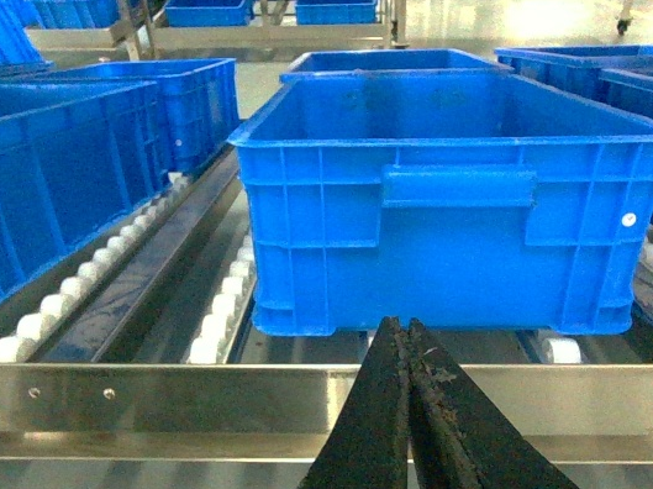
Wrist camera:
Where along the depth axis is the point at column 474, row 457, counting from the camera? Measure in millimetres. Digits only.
62
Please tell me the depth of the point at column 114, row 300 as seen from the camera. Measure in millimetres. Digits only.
449
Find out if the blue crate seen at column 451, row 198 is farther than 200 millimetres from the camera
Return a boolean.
true
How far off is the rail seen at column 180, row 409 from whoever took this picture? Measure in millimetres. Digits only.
364
